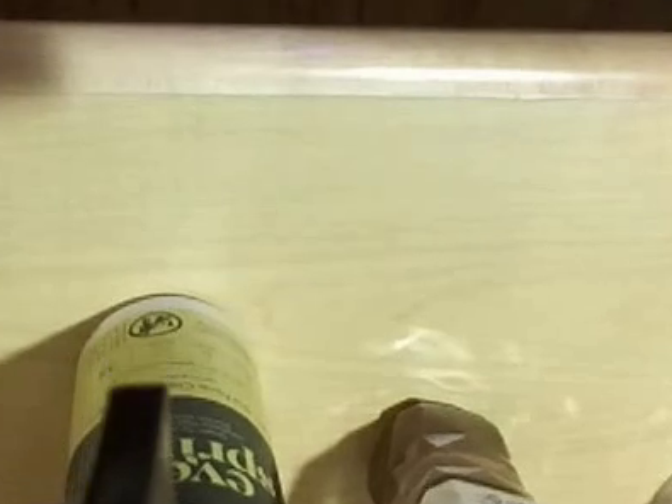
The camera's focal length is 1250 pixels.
Prompt: Out of pixel (325, 85) and the bottle @ (220, 462), which is closer in?
Response: The bottle @ (220, 462).

Prompt: Out of pixel (29, 133) and pixel (599, 429), which is closer in?
Response: Pixel (29, 133).

Prompt: Work out how far pixel (325, 85) is from the bottle @ (220, 462). (Unit: cm)
Response: Roughly 19 cm.

